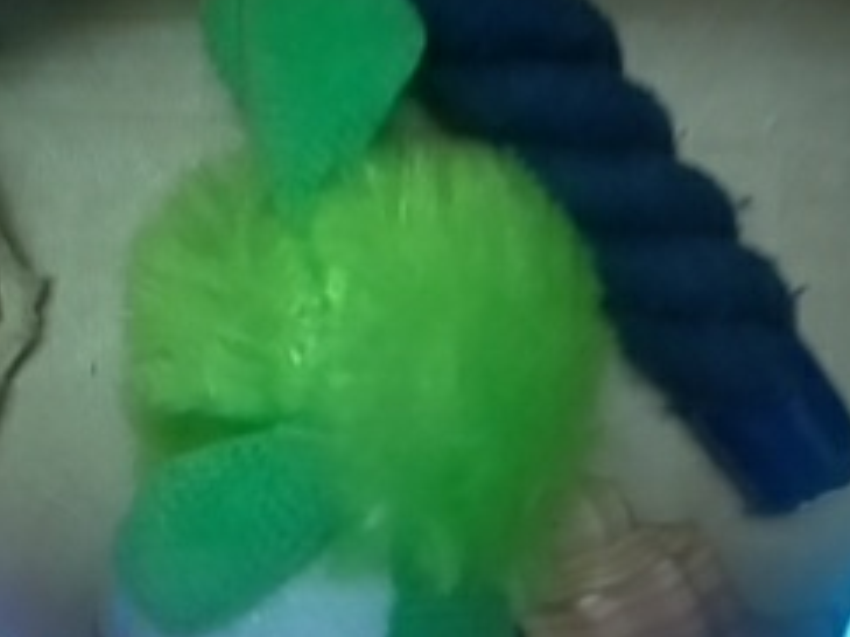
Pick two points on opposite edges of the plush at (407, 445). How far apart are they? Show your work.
Actual size ~ 3.6 cm
Opposite edges: (131, 375), (569, 486)
Size in pixels = sqrt((569 - 131)**2 + (486 - 375)**2) = 452 px
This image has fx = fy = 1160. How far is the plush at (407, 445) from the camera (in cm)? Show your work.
Distance = focal length * actual size / size in pixels = 1160 * 3.6 / 452 = 9.2 cm
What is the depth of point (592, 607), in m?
0.10
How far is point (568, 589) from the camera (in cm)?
9.9
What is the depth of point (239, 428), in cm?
8.3
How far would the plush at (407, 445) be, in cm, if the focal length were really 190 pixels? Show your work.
Distance = focal length * actual size / size in pixels = 190 * 3.6 / 452 = 1.5 cm
